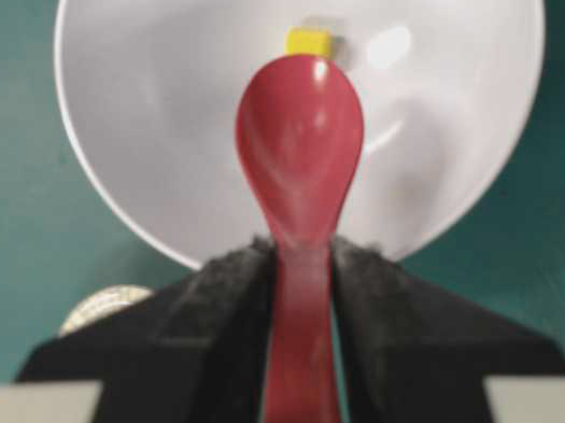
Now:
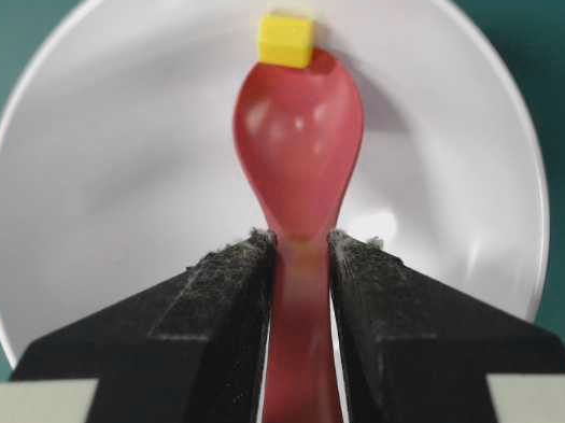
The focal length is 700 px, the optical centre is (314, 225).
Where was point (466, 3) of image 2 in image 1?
out of view
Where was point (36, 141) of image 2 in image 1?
out of view
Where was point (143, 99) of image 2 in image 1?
out of view
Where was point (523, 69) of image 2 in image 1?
out of view
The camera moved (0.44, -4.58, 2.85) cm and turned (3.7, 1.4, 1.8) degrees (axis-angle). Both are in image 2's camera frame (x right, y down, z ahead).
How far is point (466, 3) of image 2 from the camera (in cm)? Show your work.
Same point in image 1: out of view, so can't triangulate
Depth by eye: about 24.7 cm
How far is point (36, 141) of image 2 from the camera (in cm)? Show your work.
Same point in image 1: out of view, so can't triangulate
Depth by eye: about 20.0 cm
